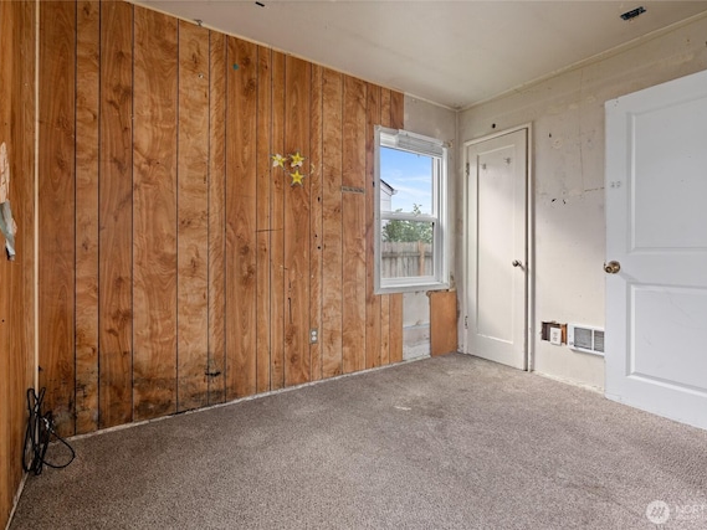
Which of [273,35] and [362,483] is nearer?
[362,483]

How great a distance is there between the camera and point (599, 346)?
2603 mm

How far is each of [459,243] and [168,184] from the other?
101 inches

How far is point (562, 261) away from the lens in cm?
283

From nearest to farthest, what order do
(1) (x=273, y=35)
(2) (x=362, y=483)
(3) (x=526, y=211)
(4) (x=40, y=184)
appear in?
(2) (x=362, y=483)
(4) (x=40, y=184)
(1) (x=273, y=35)
(3) (x=526, y=211)

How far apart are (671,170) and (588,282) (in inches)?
34.1

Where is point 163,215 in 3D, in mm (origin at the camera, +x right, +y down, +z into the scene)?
(-1123, -295, 2241)

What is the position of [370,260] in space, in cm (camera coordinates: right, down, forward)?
(15, -4, 310)

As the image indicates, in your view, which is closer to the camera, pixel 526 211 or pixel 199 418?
pixel 199 418

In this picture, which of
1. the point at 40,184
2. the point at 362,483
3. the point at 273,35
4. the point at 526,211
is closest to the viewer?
the point at 362,483

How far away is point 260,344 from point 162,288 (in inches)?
28.5

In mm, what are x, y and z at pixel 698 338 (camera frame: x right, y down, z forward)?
(1953, 413, 2060)

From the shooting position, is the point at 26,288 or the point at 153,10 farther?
the point at 153,10

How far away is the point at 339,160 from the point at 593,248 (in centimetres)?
198

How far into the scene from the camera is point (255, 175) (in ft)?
8.30

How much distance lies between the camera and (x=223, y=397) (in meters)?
2.45

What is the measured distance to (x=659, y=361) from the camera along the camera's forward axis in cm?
222

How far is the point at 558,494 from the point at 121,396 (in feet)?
7.33

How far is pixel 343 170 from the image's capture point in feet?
9.60

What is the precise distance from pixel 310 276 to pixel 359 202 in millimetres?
734

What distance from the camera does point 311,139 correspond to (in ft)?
9.08

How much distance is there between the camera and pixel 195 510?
1.44 m

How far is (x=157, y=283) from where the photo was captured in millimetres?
2228
